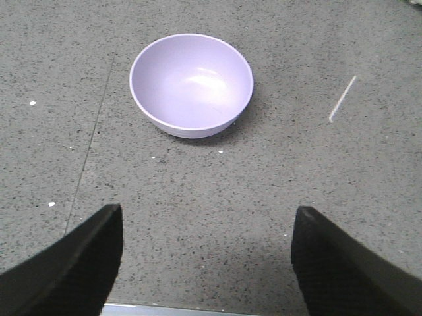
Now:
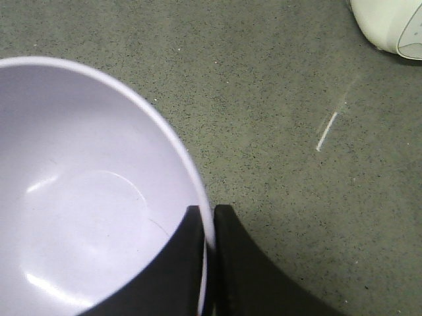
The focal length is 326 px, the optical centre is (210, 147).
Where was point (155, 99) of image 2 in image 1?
hidden
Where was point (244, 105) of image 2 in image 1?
[266, 53]
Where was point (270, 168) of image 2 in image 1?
[294, 120]
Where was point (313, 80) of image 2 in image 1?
[342, 30]
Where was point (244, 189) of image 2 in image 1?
[265, 141]
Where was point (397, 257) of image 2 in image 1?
out of view
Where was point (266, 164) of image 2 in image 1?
[289, 116]
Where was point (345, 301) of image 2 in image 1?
hidden
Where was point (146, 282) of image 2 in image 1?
on the gripper
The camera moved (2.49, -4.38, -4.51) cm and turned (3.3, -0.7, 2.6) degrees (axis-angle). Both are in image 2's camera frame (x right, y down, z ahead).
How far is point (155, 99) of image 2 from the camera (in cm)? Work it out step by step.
Match in image 1: hidden, so can't triangulate
Depth ≈ 50.4 cm
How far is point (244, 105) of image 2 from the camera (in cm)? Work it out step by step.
Match in image 1: (266, 53)
Lens distortion: small
Without the rotation = (266, 53) rotated by (-3.3, 0.7, -2.6) degrees = (265, 70)
Parallax in y = 70 − 105 = -35 px
Pixels from centre = 70 − 147 = -77 px
Depth = (focal length × move down − pixels from centre × move ahead) ÷ parallax = (326 × (-4.38) − (-77) × (-4.51)) ÷ (-35) = (-1427.88 − 347.27) ÷ (-35) = -1775.15 ÷ (-35) = 50.7 cm
